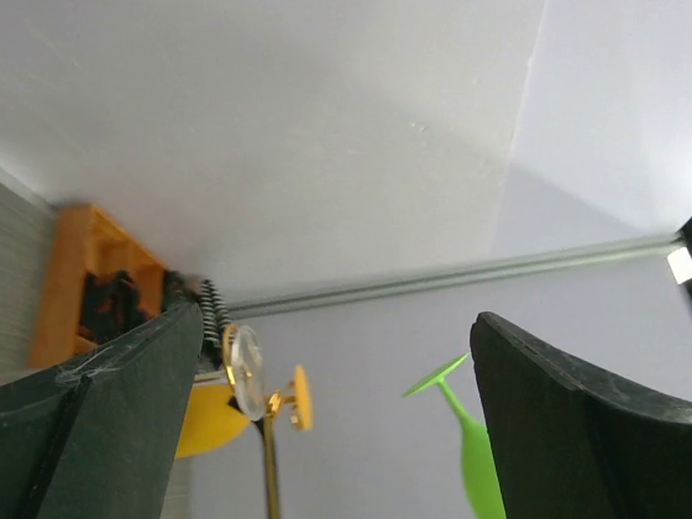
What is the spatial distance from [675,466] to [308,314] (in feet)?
3.057

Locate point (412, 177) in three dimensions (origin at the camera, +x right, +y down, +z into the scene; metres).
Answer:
(0.088, -0.110, 0.651)

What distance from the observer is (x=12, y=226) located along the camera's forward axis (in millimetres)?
524

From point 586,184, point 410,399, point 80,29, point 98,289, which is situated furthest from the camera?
point 410,399

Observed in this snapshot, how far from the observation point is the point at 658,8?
0.452 metres

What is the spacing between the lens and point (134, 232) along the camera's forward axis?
694 millimetres

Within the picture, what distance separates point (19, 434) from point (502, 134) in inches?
23.69

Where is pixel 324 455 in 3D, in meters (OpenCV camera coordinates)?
(-0.039, 0.353, 0.868)

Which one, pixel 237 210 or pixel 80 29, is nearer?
pixel 80 29

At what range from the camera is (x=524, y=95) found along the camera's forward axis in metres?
0.535

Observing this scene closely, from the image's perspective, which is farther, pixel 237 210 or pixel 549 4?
pixel 237 210

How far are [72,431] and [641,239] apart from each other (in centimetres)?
102.8

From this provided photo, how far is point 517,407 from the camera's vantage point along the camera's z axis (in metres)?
0.111

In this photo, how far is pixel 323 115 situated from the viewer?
52.6 cm

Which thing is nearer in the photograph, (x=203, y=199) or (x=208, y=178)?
(x=208, y=178)

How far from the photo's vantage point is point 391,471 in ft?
2.760

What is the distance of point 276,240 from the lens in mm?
765

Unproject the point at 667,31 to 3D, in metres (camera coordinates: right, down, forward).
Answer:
(0.320, -0.227, 0.479)

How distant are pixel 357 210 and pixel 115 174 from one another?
32.4cm

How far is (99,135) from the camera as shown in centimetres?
51.3

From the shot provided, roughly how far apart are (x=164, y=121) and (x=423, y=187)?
34.6 cm

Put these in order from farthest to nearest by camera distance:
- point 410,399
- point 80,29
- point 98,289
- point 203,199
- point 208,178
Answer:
point 410,399 > point 203,199 > point 208,178 > point 98,289 > point 80,29

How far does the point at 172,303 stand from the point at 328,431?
37.2 centimetres
